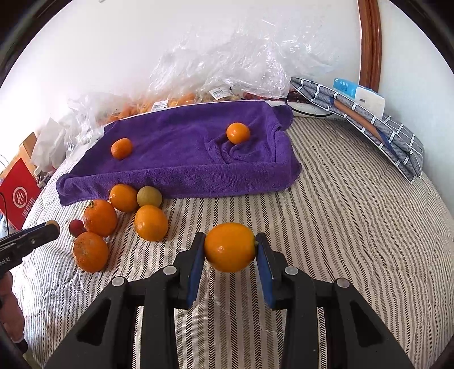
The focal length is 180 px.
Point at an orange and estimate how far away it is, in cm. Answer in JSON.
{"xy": [230, 242], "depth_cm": 10.2}
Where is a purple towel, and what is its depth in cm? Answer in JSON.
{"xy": [183, 154], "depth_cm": 23.9}
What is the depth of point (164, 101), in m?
0.377
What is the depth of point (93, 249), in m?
0.118
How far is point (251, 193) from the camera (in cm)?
17.6
